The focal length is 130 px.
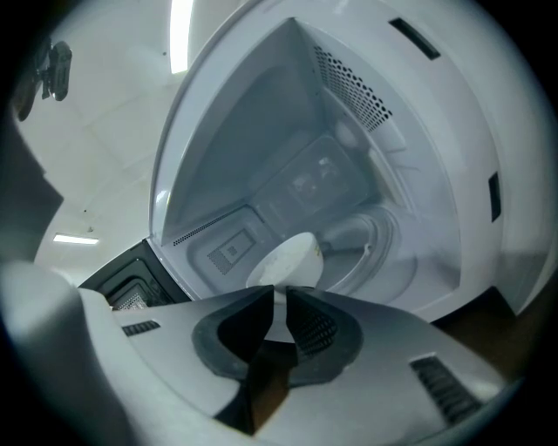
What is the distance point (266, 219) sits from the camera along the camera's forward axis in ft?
1.271

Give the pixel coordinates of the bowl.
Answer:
[289, 260]

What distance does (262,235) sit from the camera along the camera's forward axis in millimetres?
373

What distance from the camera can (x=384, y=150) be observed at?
7.1cm

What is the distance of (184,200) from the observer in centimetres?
11.9

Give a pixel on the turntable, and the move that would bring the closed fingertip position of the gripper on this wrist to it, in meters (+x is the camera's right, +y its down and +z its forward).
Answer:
(375, 239), offset (0.120, -0.031, 0.030)

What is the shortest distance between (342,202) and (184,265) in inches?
13.62

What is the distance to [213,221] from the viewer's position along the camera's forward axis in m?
0.258

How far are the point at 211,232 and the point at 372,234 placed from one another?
0.924ft

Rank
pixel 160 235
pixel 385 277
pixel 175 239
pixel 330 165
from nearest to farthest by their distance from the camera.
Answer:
pixel 385 277, pixel 160 235, pixel 175 239, pixel 330 165

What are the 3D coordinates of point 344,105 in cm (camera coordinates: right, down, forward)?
(4.9, -8.9, 7.6)

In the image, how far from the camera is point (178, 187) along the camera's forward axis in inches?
3.67

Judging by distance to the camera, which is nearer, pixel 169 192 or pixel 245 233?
pixel 169 192

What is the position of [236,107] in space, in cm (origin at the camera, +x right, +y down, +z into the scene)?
(-2.7, -7.0, 6.4)

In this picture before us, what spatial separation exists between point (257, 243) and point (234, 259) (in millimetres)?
86

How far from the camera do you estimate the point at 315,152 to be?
27.2 centimetres

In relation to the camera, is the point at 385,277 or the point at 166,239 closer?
the point at 385,277

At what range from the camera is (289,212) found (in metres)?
0.362

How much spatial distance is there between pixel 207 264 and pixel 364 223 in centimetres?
28.0
